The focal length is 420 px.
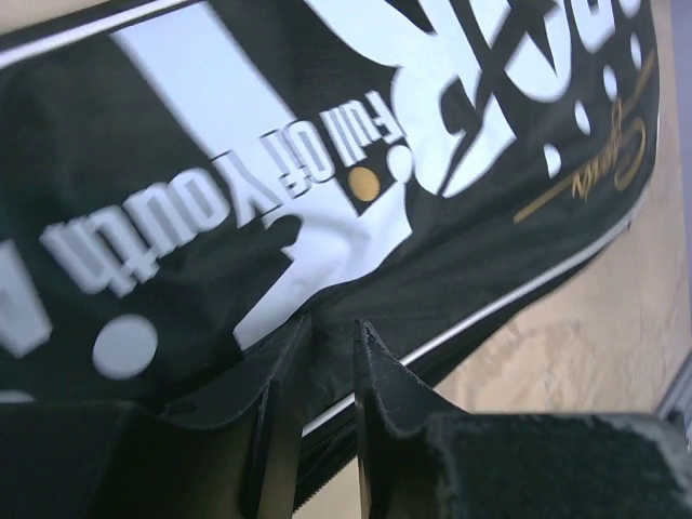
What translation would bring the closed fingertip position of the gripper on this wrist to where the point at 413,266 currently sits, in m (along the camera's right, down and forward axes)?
(0.034, -0.023, 0.033)

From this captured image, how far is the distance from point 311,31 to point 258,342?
0.365ft

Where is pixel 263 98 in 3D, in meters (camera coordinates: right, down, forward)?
(-0.030, -0.055, 0.140)

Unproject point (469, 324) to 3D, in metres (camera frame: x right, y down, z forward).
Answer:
(0.059, 0.031, 0.212)

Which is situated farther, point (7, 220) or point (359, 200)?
point (359, 200)

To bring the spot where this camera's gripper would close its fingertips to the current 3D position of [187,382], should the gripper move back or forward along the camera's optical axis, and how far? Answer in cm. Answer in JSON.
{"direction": "back", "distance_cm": 2.5}

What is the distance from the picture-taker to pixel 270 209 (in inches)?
5.50

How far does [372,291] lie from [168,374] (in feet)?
0.26

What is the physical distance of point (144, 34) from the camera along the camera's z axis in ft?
0.39

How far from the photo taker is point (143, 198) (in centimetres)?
11.7

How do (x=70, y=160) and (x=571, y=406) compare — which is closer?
(x=70, y=160)

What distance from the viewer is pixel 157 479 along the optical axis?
0.149ft

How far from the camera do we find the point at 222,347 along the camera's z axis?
0.423 ft

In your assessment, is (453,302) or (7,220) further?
(453,302)

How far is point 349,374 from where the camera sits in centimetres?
15.7

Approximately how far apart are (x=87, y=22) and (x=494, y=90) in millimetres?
188

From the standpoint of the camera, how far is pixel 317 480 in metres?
0.15

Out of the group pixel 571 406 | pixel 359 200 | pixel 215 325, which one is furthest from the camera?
pixel 571 406

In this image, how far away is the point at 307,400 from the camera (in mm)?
148

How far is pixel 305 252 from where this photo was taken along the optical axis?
147 millimetres

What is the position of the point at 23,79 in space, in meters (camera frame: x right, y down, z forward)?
(-0.081, -0.045, 0.102)

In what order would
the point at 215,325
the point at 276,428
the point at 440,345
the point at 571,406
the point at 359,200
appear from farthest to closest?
the point at 571,406 → the point at 440,345 → the point at 359,200 → the point at 215,325 → the point at 276,428

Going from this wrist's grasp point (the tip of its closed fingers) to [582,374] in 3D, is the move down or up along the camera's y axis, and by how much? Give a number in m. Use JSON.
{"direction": "down", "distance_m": 0.063}

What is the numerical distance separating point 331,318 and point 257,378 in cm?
6.3

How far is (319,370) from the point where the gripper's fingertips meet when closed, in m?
0.01

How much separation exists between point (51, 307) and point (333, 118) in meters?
0.11

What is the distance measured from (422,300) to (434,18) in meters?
0.13
